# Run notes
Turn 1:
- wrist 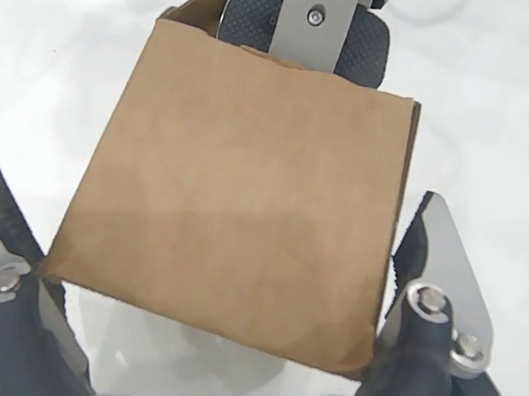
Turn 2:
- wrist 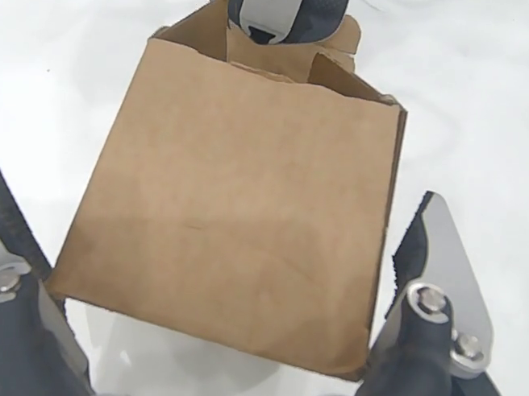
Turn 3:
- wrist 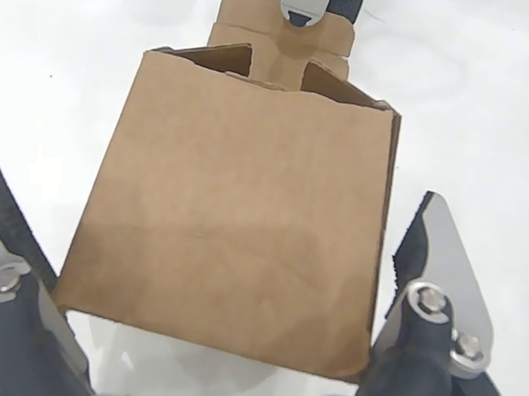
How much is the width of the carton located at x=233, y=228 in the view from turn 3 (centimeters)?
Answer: 7.9 cm
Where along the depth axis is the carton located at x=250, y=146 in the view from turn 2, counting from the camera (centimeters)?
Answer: 10.3 cm
